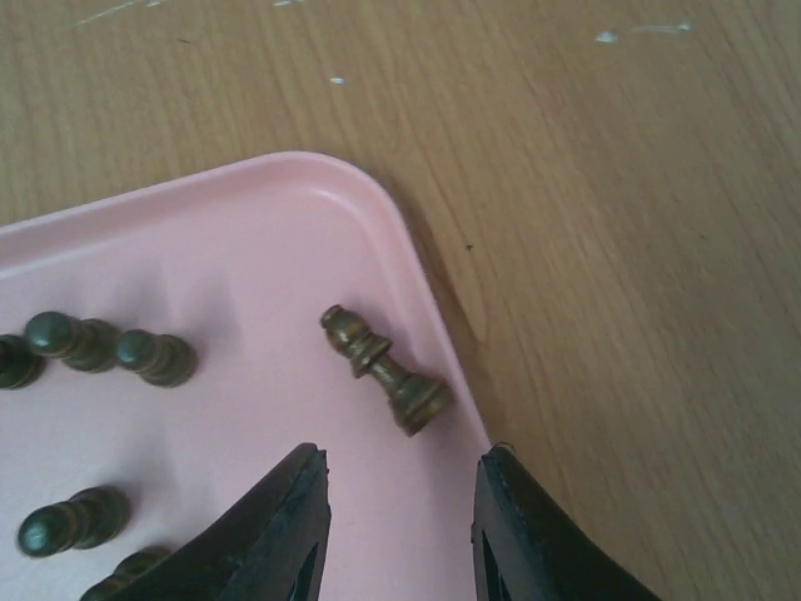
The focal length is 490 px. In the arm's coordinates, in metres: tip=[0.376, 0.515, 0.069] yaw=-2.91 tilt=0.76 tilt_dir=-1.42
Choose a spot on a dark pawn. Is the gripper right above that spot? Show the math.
Dark pawn: at (88, 520)
Going straight down, the gripper lands at: (395, 467)
Gap right in the image ≈ -0.075 m
Gap up in the image ≈ -0.013 m
Image right, in the arm's axes = (cos(yaw), sin(yaw)) = (cos(-2.91), sin(-2.91)) = (-0.973, -0.230)
Image up, in the arm's axes = (-sin(yaw), cos(yaw)) = (0.230, -0.973)
Move = gap right × image right + gap up × image up = -0.075 × (-0.973, -0.230) + (-0.013) × (0.230, -0.973) = (0.070, 0.030) m
Target = tip + move = (0.376, 0.515) + (0.070, 0.030) = (0.446, 0.545) m
Distance to move = √(0.070² + 0.030²) = 0.076 m
Lined up (within 0.02 m)? 0.076 ≥ 0.02, so no
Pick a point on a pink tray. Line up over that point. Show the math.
Pink tray: at (229, 257)
Going straight down, the gripper lands at: (395, 467)
Gap right in the image ≈ -0.053 m
Gap up in the image ≈ 0.062 m
Image right, in the arm's axes = (cos(yaw), sin(yaw)) = (cos(-2.91), sin(-2.91)) = (-0.973, -0.230)
Image up, in the arm's axes = (-sin(yaw), cos(yaw)) = (0.230, -0.973)
Move = gap right × image right + gap up × image up = -0.053 × (-0.973, -0.230) + 0.062 × (0.230, -0.973) = (0.066, -0.048) m
Target = tip + move = (0.376, 0.515) + (0.066, -0.048) = (0.442, 0.467) m
Distance to move = √(0.066² + (-0.048)²) = 0.082 m
Lined up to begin with (within 0.02 m)? 0.082 ≥ 0.02, so no
